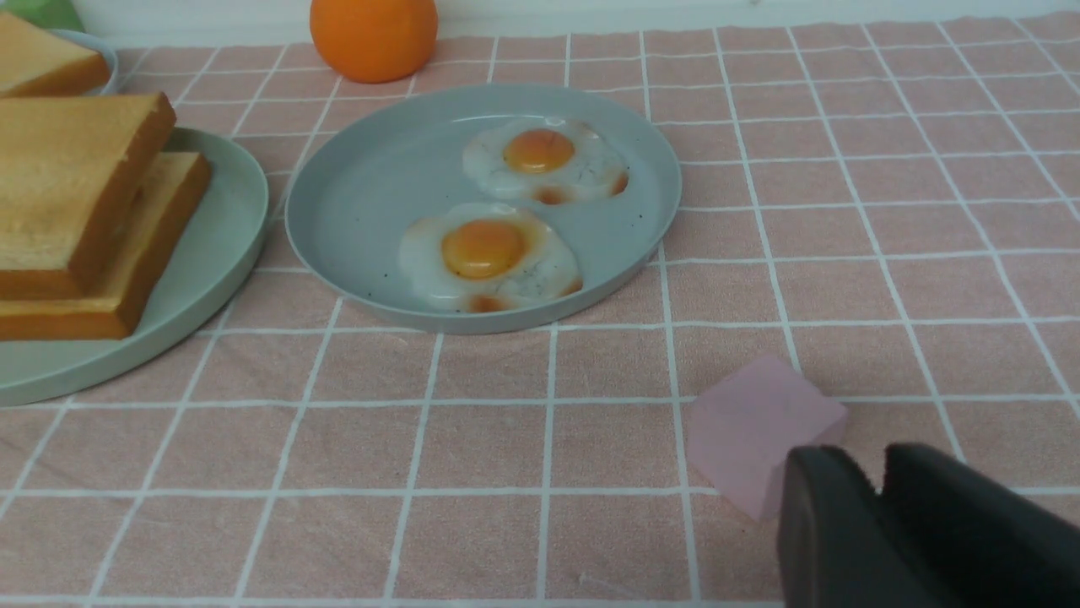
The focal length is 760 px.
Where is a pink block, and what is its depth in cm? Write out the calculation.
Location: (755, 426)
Endpoints: (711, 482), (803, 377)
Size in pixels = √((803 − 711)² + (482 − 377)²) = 140 px
Actual size ≈ 4.6 cm
Distance from the camera = focal length × actual size ÷ size in pixels = 760 × 4.6 ÷ 140 = 25.0 cm
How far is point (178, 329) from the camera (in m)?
0.316
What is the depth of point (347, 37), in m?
0.454
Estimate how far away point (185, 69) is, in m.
0.516
